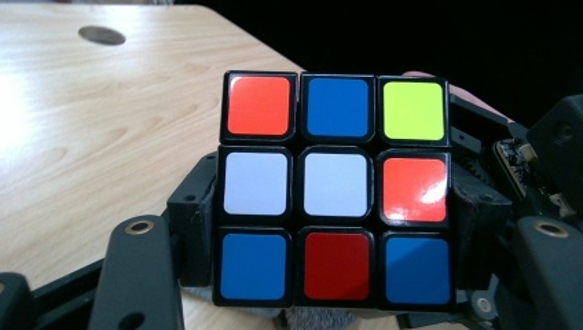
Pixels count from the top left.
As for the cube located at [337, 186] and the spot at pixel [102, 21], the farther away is the spot at pixel [102, 21].
